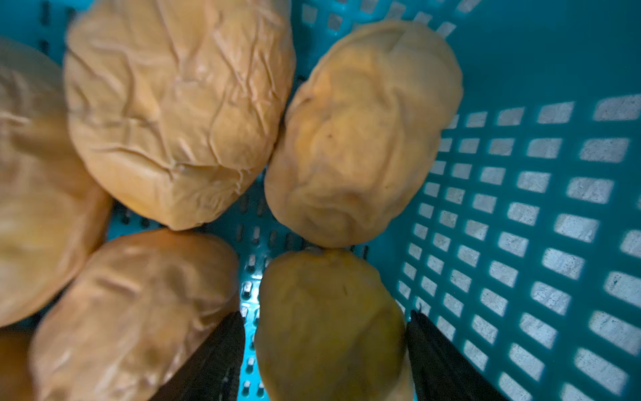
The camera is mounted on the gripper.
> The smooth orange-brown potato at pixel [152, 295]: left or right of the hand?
left
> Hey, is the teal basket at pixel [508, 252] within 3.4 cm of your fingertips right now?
no
